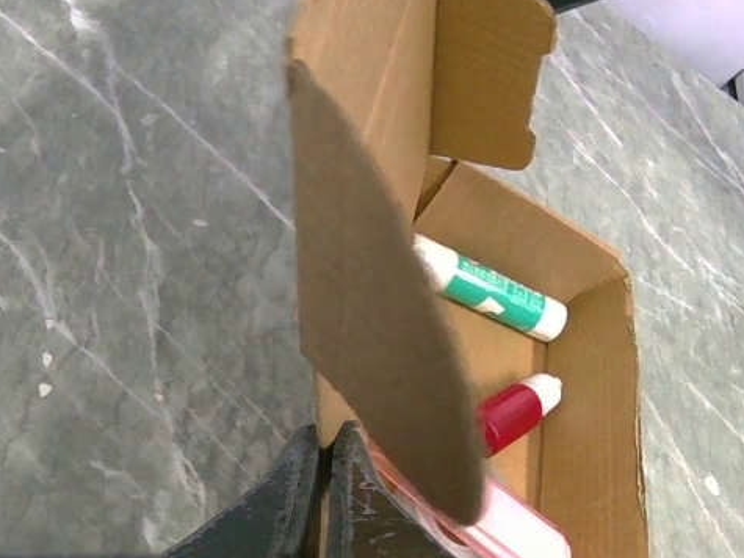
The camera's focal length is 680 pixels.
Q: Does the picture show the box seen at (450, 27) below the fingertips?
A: No.
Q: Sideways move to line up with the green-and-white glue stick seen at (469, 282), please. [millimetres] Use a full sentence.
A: The lateral shift required before the jaws line up with the green-and-white glue stick seen at (469, 282) is 54 millimetres to the right.
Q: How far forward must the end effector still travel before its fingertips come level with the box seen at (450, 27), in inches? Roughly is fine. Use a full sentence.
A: The approach depth from the fingertips to the box seen at (450, 27) is about 5 inches.
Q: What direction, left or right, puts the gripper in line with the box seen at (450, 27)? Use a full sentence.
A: With the gripper as reference, the box seen at (450, 27) sits to the right.
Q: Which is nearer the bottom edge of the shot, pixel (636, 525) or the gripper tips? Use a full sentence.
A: Pixel (636, 525) is closer to the bottom edge than the gripper tips.
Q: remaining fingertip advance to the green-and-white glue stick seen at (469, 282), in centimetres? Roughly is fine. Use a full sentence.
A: The fingertips would come level with the green-and-white glue stick seen at (469, 282) after a forward move of 14 centimetres.
